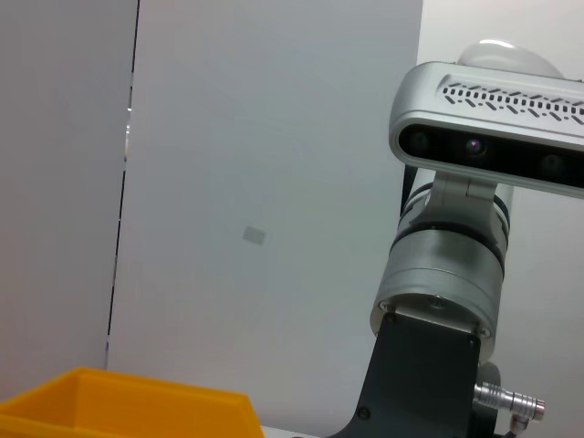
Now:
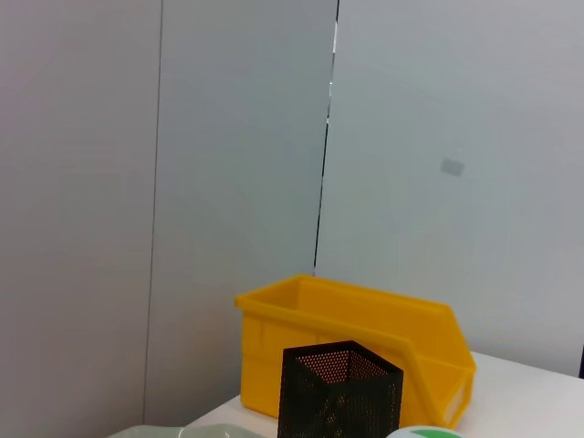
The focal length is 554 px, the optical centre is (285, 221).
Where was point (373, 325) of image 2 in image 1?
[166, 422]
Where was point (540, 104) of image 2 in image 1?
[333, 177]
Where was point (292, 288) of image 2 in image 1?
[69, 387]
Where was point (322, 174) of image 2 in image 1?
[117, 241]
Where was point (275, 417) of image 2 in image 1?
out of view
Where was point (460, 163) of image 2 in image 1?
[261, 232]
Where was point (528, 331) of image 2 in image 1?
[329, 400]
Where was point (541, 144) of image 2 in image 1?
[335, 215]
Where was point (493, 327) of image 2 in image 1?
[296, 398]
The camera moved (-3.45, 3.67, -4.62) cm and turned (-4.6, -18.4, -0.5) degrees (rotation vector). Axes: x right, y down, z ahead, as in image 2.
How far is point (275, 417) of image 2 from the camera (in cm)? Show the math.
Same point in image 1: out of view, so can't triangulate
Estimated depth ≈ 55.9 cm
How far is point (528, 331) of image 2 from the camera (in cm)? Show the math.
Same point in image 1: (329, 400)
Lens distortion: small
Without the rotation = (329, 400) rotated by (4.6, 18.4, 0.5) degrees = (515, 365)
Shift in y = 365 − 331 = 34 px
Pixels from centre = 365 − 221 = 144 px
Depth = (focal length × move down − pixels from centre × move ahead) ÷ shift = (554 × 3.67 − 144 × (-4.62)) ÷ 34 = (2033.18 − (-665.28)) ÷ 34 = 2698.46 ÷ 34 = 79.4 cm
